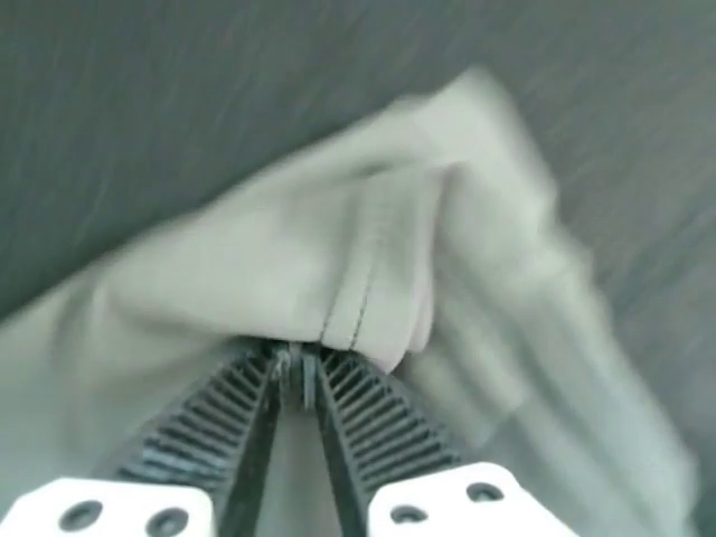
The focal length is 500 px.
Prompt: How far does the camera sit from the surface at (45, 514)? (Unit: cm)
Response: From the viewpoint of this photo, the surface at (45, 514) is 7.7 cm away.

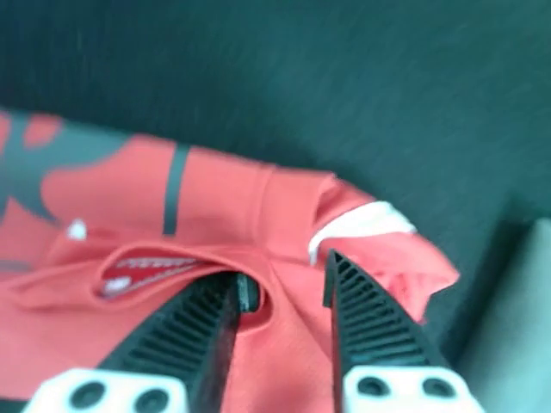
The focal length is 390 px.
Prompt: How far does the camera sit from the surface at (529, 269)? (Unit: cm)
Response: From the viewpoint of this photo, the surface at (529, 269) is 15.6 cm away.

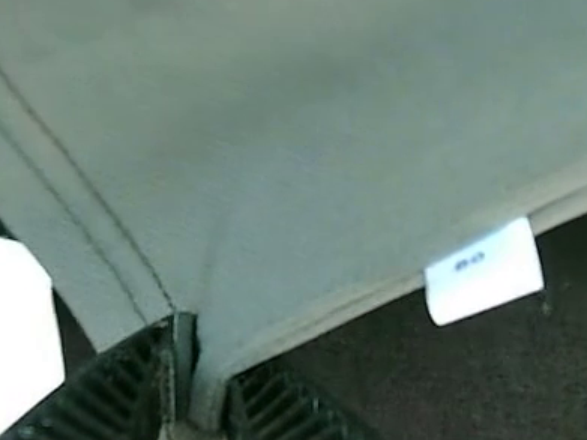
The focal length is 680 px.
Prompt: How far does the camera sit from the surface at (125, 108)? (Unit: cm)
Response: From the viewpoint of this photo, the surface at (125, 108) is 15.5 cm away.

